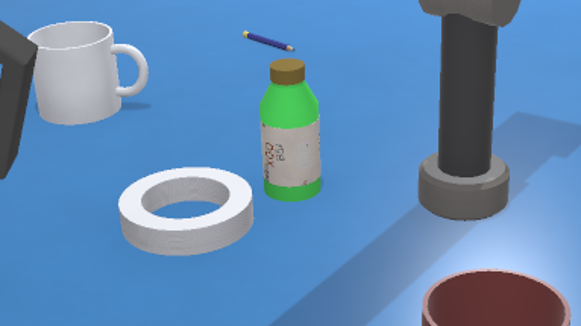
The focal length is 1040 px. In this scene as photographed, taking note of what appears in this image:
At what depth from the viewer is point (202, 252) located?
85.0 centimetres

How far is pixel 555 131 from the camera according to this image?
1.03 meters

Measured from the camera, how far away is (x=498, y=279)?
25.63 inches

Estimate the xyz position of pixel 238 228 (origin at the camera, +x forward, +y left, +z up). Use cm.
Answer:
(86.5, 4.3, -5.4)

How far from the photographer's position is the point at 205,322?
0.76m

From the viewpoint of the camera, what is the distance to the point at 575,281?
2.594 ft

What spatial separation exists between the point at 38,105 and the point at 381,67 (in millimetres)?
389

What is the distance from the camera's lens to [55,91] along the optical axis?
108.2 centimetres

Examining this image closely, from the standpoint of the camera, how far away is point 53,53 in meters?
1.06

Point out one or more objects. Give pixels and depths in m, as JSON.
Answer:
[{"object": "bottle", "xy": [290, 134], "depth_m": 0.894}, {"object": "mug", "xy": [81, 72], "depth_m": 1.073}]

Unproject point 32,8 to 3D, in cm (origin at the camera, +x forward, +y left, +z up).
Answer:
(146.8, 36.2, 21.7)

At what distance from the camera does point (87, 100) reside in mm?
1089
